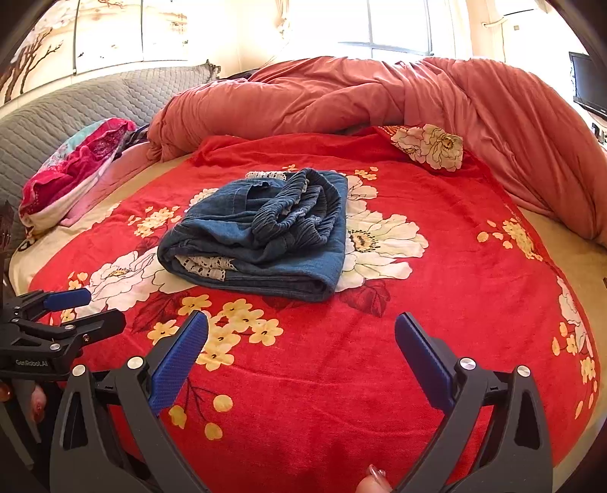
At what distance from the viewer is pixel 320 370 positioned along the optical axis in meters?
0.132

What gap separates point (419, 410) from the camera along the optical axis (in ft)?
0.325

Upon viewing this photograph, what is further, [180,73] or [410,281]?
[180,73]

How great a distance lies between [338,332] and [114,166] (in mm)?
1013

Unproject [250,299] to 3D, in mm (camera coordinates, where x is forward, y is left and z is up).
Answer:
(191, 43, -42)

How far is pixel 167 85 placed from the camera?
3.606 ft

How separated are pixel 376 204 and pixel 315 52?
285.1 centimetres

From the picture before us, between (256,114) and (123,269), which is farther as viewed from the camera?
(256,114)

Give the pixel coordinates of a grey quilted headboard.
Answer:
(76, 106)

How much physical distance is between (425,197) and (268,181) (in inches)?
9.63

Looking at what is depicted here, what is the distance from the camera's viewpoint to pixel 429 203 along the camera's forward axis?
1.025ft

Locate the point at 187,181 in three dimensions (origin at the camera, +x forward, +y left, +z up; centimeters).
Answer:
(47.9, 26.4, 15.9)

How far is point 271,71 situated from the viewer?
2.078ft

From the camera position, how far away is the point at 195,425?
10.1cm

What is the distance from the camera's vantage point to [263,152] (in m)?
0.534

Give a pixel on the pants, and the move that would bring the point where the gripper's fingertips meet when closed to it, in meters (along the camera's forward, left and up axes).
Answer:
(261, 235), offset (0.073, 0.036, 0.049)

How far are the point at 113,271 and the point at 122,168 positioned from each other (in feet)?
2.465

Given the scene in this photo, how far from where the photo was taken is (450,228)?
25.8 centimetres

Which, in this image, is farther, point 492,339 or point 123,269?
point 123,269
